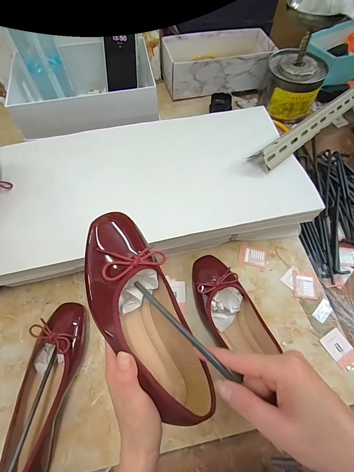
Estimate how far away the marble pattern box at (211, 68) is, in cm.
67.6
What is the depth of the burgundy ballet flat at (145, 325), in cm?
27.9
